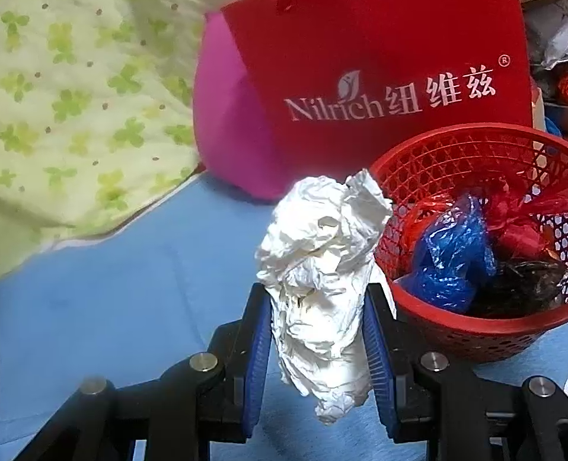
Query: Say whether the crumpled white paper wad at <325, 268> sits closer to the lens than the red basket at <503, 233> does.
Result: Yes.
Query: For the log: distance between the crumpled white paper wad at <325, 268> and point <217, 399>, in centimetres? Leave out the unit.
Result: 4.7
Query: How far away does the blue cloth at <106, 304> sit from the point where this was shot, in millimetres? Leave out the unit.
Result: 597
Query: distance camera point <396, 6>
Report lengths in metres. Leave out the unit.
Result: 0.283
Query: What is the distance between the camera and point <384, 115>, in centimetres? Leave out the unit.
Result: 37.8
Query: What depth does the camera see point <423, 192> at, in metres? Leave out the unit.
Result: 0.369
